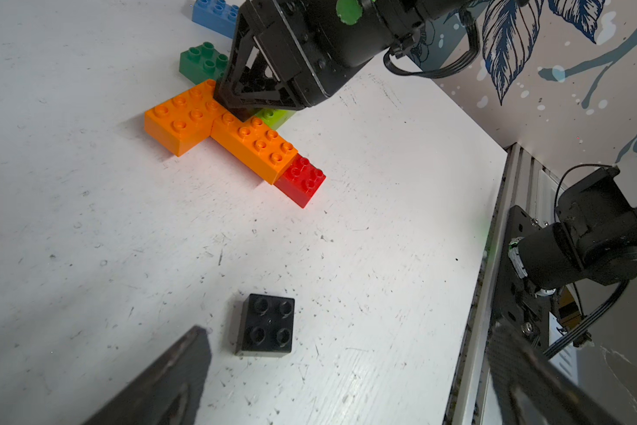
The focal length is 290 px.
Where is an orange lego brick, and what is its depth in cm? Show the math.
Position in the image: (250, 139)
Endpoints: (221, 115), (285, 168)
Span in pixels = √((285 - 221)² + (168 - 115)²) = 83 px
Real span ≈ 6.4 cm
Distance from the camera = focal length × real span / span in pixels = 290 × 6.4 / 83 = 22.4 cm
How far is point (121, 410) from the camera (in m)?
0.063
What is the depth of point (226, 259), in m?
0.216
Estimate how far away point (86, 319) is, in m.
0.163
